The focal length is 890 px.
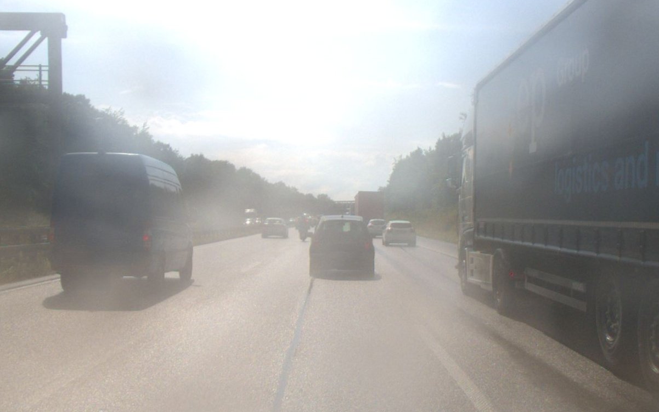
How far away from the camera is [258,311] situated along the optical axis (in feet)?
48.8

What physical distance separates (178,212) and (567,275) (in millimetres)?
10584

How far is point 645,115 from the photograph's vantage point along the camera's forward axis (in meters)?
8.03

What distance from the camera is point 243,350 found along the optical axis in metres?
10.3

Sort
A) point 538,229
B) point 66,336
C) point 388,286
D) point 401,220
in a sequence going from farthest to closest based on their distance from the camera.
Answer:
point 401,220, point 388,286, point 538,229, point 66,336

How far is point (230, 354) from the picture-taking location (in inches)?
404

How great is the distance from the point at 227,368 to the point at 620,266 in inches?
162

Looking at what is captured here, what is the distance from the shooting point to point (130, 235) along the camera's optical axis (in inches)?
634

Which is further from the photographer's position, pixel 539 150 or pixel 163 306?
pixel 163 306

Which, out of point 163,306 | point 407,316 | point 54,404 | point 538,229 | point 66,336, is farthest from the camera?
point 163,306

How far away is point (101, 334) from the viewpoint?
38.6ft

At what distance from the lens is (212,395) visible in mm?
7888

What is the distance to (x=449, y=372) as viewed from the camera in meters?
9.01

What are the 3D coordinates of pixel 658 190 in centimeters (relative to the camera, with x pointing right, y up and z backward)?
(286, 13, -763)

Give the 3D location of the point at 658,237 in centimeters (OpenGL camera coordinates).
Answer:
(284, -26, -757)

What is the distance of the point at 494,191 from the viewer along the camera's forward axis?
15379 mm

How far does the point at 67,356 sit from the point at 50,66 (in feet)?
71.8

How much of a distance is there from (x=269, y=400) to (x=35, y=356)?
349 cm

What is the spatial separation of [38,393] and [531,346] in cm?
602

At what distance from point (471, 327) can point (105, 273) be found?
269 inches

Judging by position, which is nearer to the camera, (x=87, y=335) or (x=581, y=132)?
(x=581, y=132)

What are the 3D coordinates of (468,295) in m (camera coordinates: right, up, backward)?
(2.85, -1.76, -18.06)

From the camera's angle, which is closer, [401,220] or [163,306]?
[163,306]
